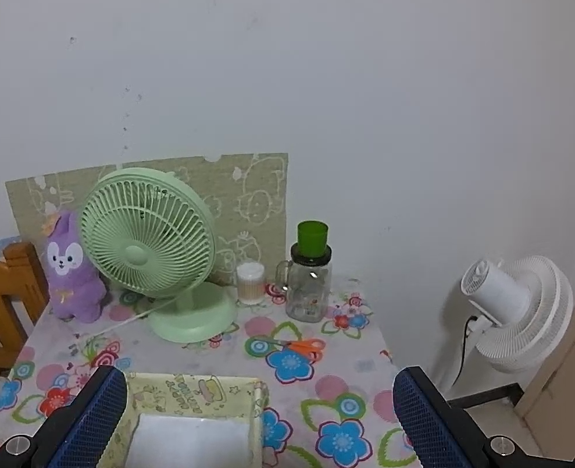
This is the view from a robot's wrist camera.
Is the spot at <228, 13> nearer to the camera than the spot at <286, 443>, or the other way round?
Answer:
The spot at <286, 443>
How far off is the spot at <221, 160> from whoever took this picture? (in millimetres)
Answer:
652 mm
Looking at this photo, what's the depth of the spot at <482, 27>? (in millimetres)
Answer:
573 mm
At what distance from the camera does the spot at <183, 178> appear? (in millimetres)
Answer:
655 mm
